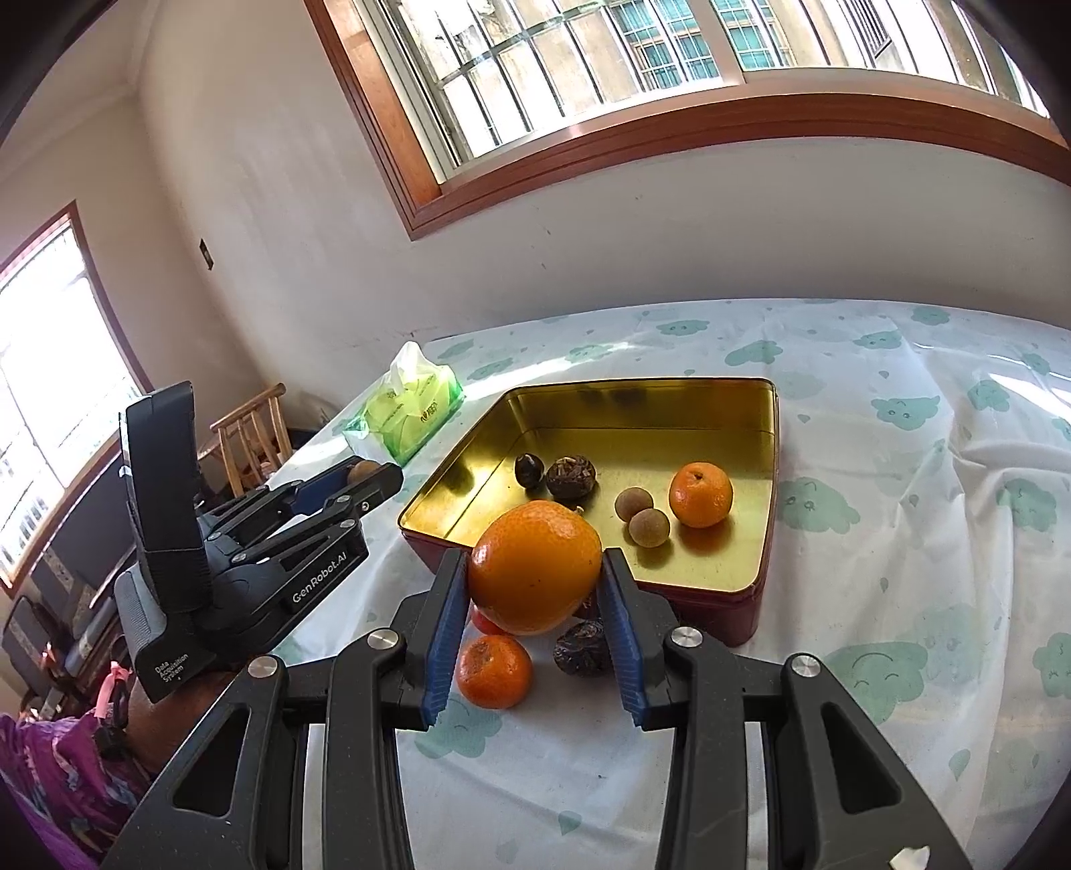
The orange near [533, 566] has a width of 3.7 centimeters.
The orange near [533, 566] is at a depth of 10.1 centimeters.
